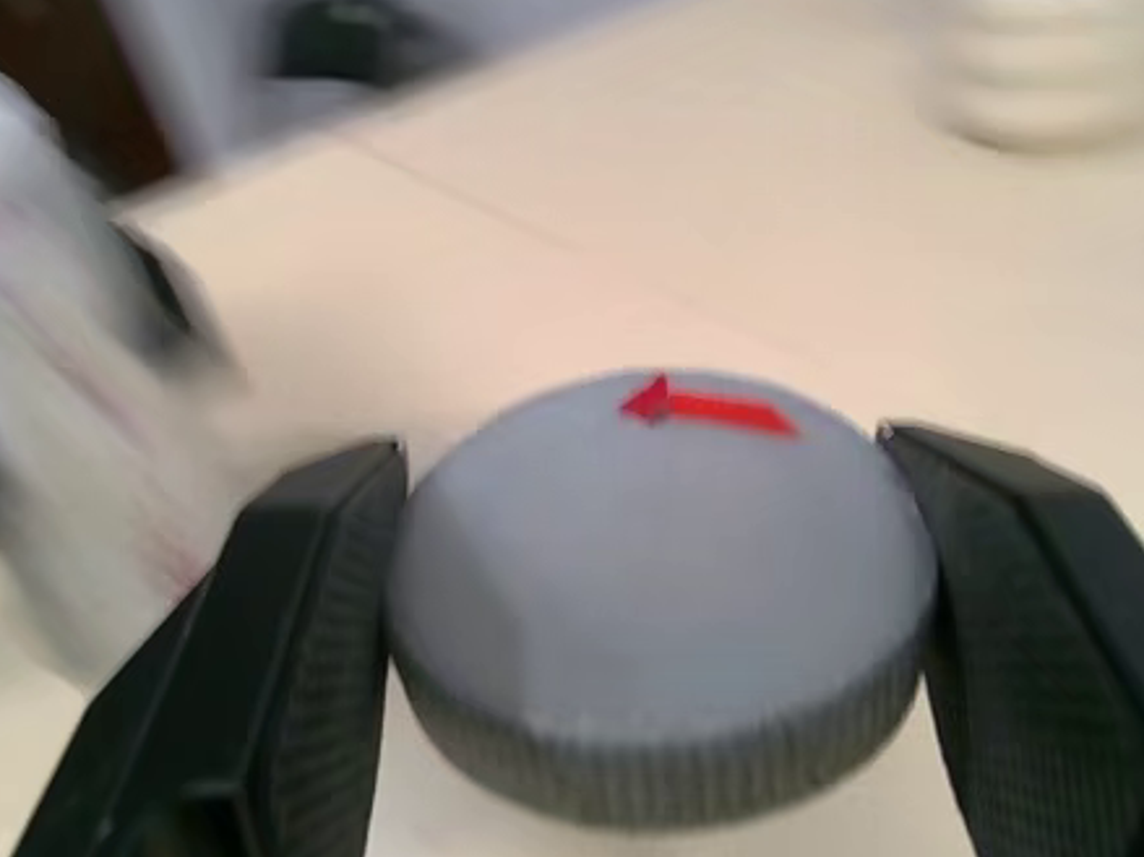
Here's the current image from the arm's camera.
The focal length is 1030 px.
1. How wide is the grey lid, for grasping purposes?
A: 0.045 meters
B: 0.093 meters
A
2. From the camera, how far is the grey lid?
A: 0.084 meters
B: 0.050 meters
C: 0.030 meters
A
